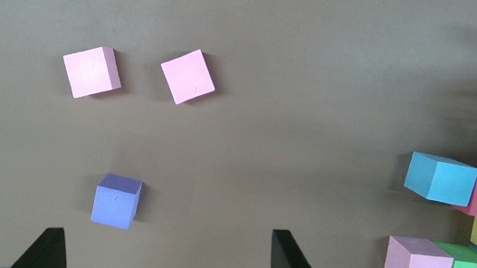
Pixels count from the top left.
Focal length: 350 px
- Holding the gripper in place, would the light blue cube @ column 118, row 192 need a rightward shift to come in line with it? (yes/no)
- Yes.
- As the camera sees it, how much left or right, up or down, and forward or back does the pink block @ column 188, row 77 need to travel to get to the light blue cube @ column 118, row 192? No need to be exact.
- Left by 0.11 m / down by 0.17 m / forward by 0.03 m.
